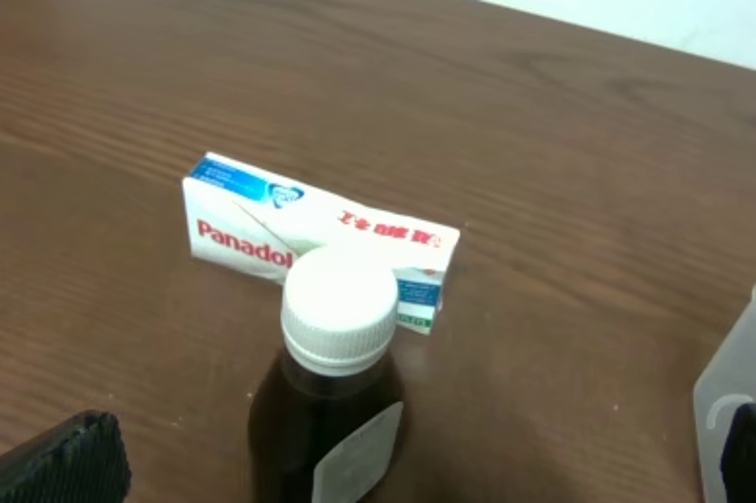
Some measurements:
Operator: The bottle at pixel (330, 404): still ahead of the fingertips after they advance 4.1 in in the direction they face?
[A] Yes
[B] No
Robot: B
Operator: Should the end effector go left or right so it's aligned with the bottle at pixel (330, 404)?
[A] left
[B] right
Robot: A
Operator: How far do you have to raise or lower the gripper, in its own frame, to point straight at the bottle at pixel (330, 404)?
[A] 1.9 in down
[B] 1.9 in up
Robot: A
